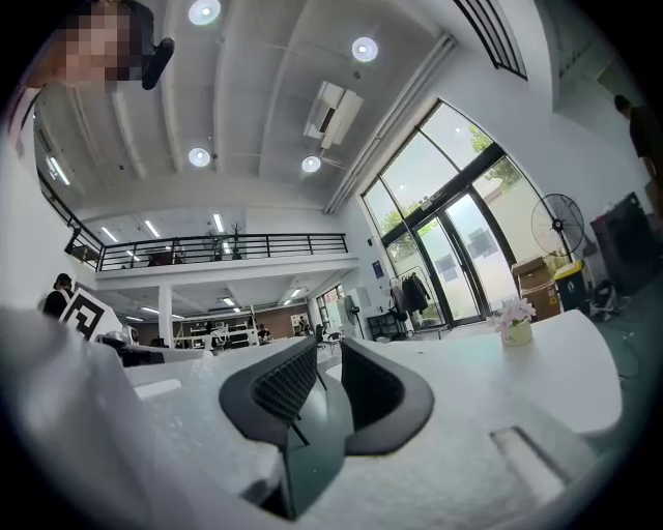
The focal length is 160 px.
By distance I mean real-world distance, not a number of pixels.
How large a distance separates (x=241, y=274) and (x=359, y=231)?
3.531m

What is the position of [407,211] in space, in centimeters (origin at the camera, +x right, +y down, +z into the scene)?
(195.5, -123.5, 351.6)

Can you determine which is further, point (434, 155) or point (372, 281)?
point (372, 281)

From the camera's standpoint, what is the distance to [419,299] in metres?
2.842

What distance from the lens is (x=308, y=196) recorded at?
219.30 inches

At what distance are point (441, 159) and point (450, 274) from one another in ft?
7.925

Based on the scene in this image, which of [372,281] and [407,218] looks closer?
[407,218]

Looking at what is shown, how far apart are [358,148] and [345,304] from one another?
4.760 meters

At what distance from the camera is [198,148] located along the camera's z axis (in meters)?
2.469

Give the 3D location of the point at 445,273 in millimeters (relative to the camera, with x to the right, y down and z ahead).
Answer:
(2463, 250, 2824)

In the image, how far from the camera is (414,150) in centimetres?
301.2

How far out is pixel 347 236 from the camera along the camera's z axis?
5.341 metres

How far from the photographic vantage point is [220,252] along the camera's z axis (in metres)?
3.749

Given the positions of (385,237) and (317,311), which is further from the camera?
(317,311)

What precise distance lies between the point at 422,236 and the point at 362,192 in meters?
2.454

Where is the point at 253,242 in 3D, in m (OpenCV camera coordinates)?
(-2.106, -0.540, 4.166)

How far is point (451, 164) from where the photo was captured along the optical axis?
2354mm

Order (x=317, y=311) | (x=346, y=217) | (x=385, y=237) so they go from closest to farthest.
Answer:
(x=385, y=237)
(x=346, y=217)
(x=317, y=311)

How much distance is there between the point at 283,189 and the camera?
17.244 ft

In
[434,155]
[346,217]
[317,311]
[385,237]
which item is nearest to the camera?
[434,155]

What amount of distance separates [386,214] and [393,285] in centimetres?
194.0

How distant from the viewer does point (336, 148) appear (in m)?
4.318

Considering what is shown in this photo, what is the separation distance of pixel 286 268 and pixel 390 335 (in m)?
3.179
